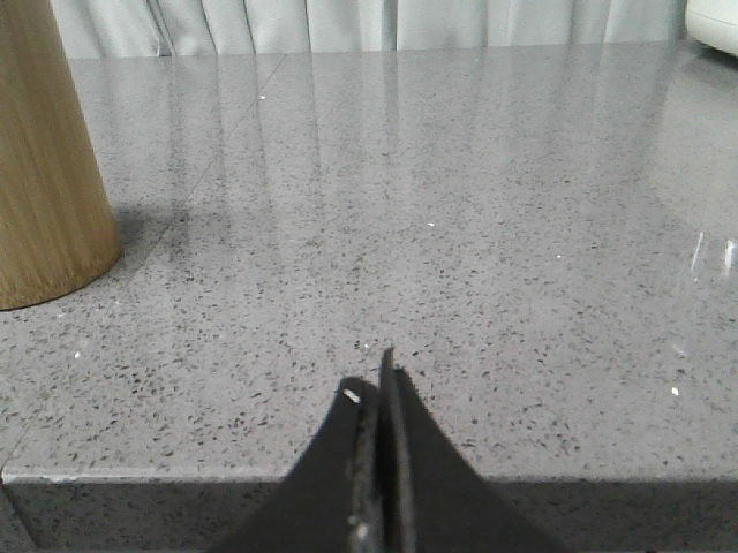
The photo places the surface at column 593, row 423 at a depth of 18.9 centimetres.
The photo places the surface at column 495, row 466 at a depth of 17.6 centimetres.
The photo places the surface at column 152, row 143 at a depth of 44.5 centimetres.
